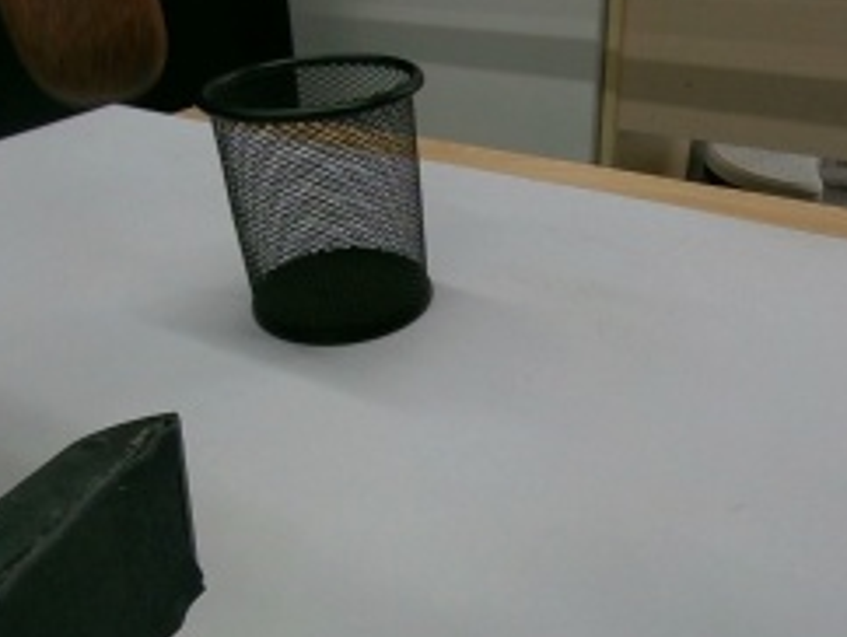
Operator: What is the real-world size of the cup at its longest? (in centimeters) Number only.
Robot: 12.4
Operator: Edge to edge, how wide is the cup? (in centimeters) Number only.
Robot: 7.4
